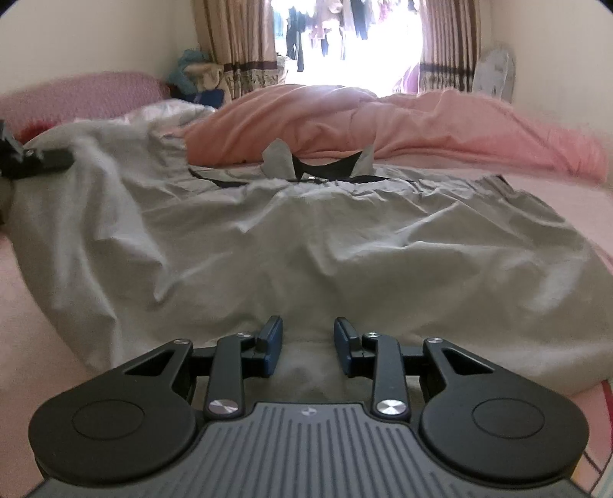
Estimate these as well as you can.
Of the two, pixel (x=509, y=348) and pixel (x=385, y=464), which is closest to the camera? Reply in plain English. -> The nearer one is pixel (x=385, y=464).
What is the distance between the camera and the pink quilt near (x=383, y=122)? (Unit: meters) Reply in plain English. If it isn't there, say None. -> About 0.579 metres.
